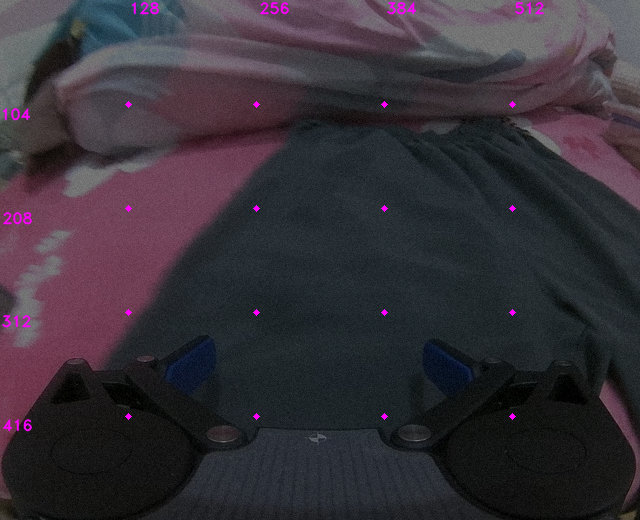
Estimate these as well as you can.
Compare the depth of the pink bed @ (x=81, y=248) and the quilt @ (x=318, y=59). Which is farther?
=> It's the quilt.
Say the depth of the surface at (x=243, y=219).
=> Its depth is about 10.1 in.
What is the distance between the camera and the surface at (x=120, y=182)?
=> Looks like 14.3 in.
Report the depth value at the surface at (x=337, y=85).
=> I'd estimate 14.4 in.
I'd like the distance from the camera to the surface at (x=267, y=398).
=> Depth: 6.1 in.
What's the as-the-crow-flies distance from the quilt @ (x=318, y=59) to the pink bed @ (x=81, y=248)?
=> Best guess: 13.4 in.
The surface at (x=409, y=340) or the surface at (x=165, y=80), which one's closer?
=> Going with the surface at (x=409, y=340).
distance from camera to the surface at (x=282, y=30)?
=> 12.4 in.
